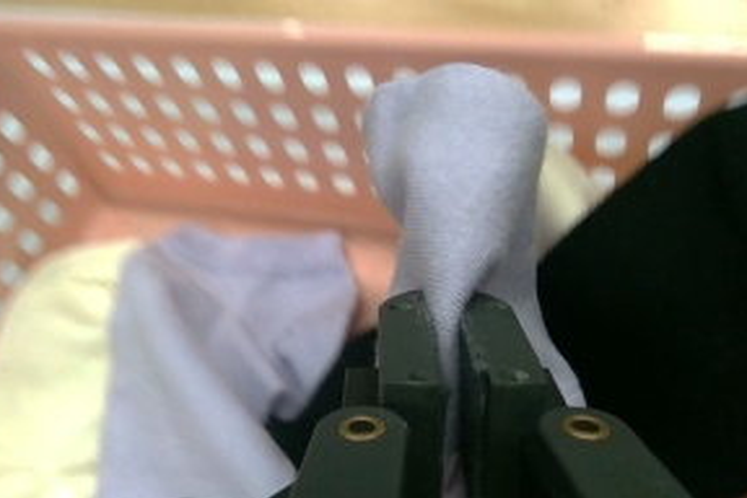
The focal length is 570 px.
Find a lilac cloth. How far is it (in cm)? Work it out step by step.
Pixel: (234, 307)
Edge pixels: (109, 389), (297, 412)
Apparent size = √((297 − 109)² + (412 − 389)²) = 189 px
Physical size ≈ 6.4 cm
Depth = focal length × physical size / apparent size = 570 × 6.4 / 189 = 19.3 cm
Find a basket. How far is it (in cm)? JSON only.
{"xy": [73, 128], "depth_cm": 22.0}
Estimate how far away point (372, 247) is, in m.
0.221
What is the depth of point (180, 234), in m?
0.218
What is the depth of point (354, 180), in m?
0.206
